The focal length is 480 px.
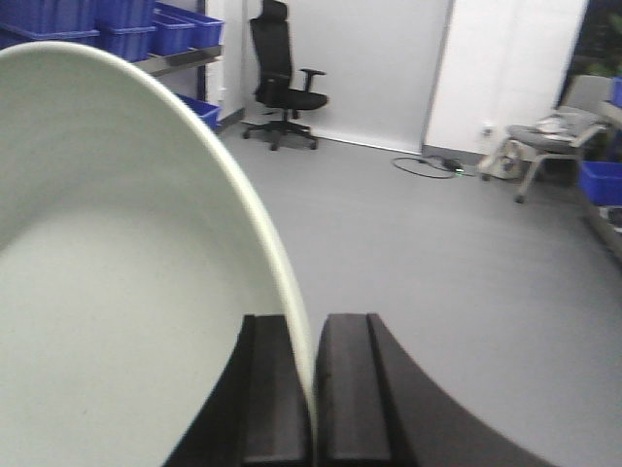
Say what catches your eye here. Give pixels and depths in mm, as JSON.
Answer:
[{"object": "green plate", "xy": [118, 253], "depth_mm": 157}]

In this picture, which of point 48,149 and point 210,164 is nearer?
point 210,164

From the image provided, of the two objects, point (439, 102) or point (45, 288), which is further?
point (439, 102)

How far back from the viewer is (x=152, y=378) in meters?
0.152

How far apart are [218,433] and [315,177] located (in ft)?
10.492

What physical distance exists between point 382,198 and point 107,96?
287.5cm

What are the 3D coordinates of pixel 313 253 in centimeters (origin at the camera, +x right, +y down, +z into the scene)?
(0.8, 17.4, 230.2)

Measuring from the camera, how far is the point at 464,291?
2.070 meters

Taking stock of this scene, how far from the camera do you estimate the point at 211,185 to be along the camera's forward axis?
13.1 cm

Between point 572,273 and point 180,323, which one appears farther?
point 572,273

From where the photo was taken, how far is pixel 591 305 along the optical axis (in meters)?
2.074

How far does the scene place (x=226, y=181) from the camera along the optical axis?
4.81 inches

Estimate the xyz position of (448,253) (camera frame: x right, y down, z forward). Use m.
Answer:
(0.678, 0.180, 2.394)

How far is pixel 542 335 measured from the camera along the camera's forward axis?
186.3 cm

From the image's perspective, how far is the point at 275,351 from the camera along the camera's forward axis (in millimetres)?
93

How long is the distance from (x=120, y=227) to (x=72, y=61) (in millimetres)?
51

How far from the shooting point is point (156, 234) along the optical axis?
15.1 cm

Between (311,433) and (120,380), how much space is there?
100mm
